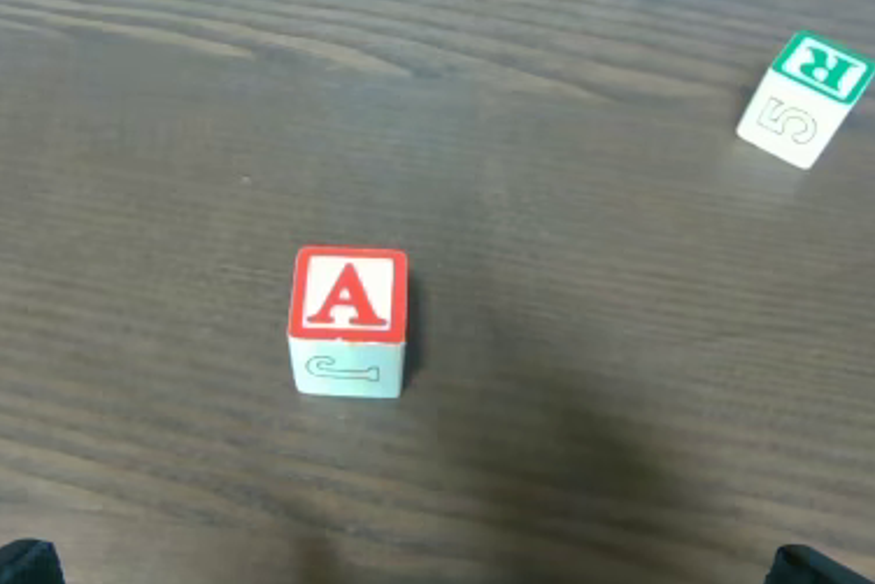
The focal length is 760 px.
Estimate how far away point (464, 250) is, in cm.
24.7
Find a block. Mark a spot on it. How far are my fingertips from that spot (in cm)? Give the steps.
Where the fingertips would meet: pixel (398, 583), depth ≈ 9.5 cm
Block: pixel (345, 324), depth ≈ 19.3 cm
Forward = object depth - fingertip depth = 19.3 - 9.5 = 9.8 cm
Right of the fingertips ≈ -1.4 cm
Down from the fingertips ≈ -3.2 cm
Straight-line distance = √(forward² + right² + down²) = √(9.8² + (-1.4)² + (-3.2)²) = 10.4 cm
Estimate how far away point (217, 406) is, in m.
0.213
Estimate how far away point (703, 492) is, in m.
0.206
